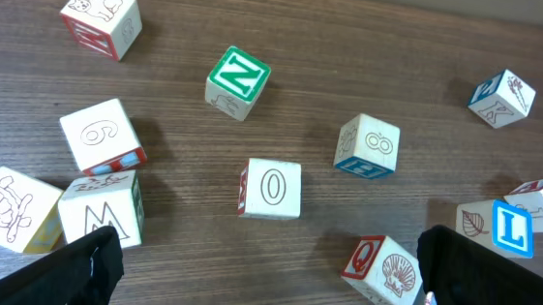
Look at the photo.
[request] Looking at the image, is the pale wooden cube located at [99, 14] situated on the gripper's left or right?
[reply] left
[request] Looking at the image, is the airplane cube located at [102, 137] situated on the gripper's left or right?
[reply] left
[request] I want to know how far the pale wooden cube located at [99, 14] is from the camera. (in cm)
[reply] 18.9 cm
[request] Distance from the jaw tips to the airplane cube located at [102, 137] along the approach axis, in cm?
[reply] 7.5 cm
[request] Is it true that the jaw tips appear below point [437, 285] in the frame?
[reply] no
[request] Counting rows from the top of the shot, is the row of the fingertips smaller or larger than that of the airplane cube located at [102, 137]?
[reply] larger
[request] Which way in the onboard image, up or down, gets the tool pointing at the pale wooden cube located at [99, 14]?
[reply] up
